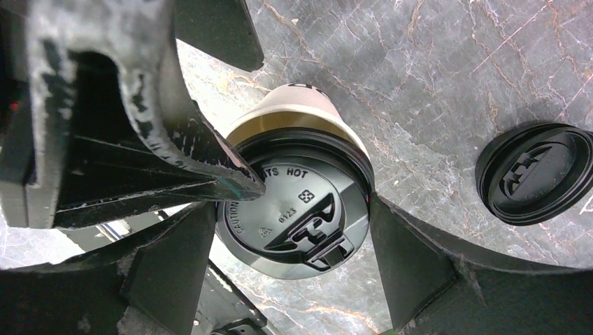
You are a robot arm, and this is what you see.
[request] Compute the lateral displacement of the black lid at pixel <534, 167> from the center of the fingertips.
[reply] Looks like 20.1 centimetres right.
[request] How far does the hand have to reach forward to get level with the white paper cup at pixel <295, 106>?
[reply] Around 3.8 centimetres to go.
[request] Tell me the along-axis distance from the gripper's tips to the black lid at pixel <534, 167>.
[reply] About 7.7 centimetres, forward only.
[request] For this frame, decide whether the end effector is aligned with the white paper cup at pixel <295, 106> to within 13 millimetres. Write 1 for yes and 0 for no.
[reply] 0
